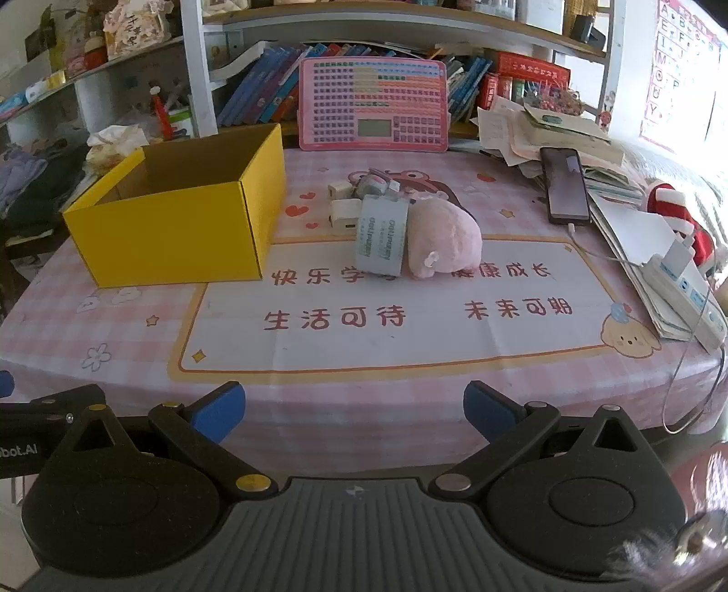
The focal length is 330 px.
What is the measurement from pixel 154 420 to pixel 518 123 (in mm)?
757

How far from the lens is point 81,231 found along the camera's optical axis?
29.7cm

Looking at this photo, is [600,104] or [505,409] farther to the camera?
[600,104]

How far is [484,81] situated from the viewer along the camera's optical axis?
0.63 m

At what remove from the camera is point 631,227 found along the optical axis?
0.45 m

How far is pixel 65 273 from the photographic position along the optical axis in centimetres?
38.9

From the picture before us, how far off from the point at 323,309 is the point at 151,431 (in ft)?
0.85

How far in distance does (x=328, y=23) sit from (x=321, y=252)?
733 mm

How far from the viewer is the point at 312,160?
62.4 cm

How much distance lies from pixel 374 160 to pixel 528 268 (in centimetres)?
37.5

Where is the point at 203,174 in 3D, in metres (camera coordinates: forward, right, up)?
(0.478, -0.237, 0.204)

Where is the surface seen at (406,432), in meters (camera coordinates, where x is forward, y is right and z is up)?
(0.271, 0.046, -0.110)

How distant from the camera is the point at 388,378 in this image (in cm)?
27.5

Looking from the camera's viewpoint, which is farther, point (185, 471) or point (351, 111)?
point (351, 111)

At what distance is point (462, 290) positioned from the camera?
35.1 cm

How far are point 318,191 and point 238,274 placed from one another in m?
0.23

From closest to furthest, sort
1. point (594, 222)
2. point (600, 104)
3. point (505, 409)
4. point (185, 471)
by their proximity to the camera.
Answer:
1. point (185, 471)
2. point (505, 409)
3. point (594, 222)
4. point (600, 104)

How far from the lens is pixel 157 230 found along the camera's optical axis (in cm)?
31.0

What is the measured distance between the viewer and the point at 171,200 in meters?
0.29

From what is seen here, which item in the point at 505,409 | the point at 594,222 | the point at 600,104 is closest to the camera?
the point at 505,409

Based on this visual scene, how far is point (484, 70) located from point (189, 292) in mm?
764

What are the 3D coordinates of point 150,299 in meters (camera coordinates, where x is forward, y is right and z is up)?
(0.344, -0.232, 0.004)

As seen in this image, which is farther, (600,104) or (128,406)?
(600,104)
